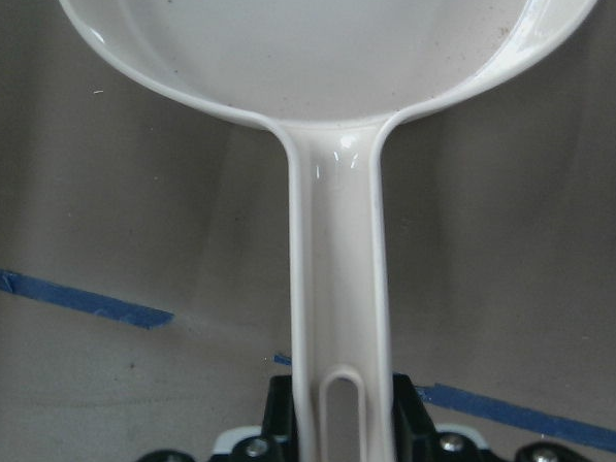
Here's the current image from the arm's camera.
Which is the closer of the two, point [27, 351] or point [469, 456]? Use a full sentence.
Of the two, point [27, 351] and point [469, 456], the one nearest the camera is point [469, 456].
Which is the closer of the two, point [354, 364] or point [167, 243]? Use a full sentence.
Of the two, point [354, 364] and point [167, 243], the one nearest the camera is point [354, 364].
Which is the closer of the two, point [199, 350] or point [367, 427]? Use a full sentence.
Of the two, point [199, 350] and point [367, 427], the one nearest the camera is point [367, 427].
Where along the depth axis is point [111, 192], counting from the camera? Use a full sentence.
In camera coordinates, point [111, 192] has a depth of 0.229 meters.
